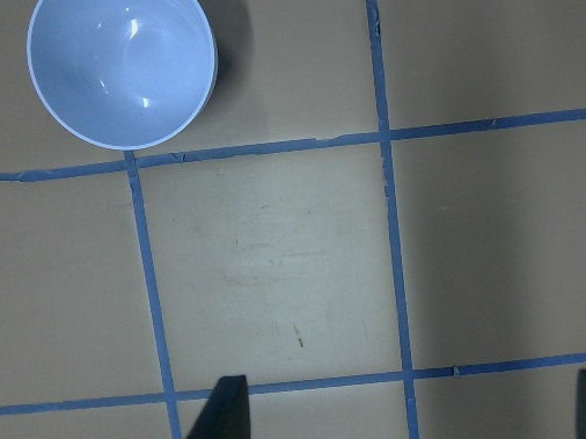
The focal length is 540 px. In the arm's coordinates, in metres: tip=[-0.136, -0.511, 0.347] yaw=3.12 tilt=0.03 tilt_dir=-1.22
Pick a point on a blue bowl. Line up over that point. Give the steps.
Blue bowl: pixel (123, 50)
Spot straight below the gripper: (386, 220)
Offset right in the image ≈ -0.232 m
Offset up in the image ≈ 0.162 m
Image right, in the arm's axes = (cos(yaw), sin(yaw)) = (cos(3.12), sin(3.12)) = (-1.000, 0.022)
Image up, in the arm's axes = (-sin(yaw), cos(yaw)) = (-0.022, -1.000)
Move = offset right * image right + offset up * image up = -0.232 * (-1.000, 0.022) + 0.162 * (-0.022, -1.000) = (0.228, -0.167) m
New position = tip + move = (-0.136, -0.511) + (0.228, -0.167) = (0.092, -0.678) m
Distance to move = sqrt(0.228^2 + (-0.167)^2) = 0.283 m
Lined up before moving (within 0.02 m)? 0.283 >= 0.02, so no
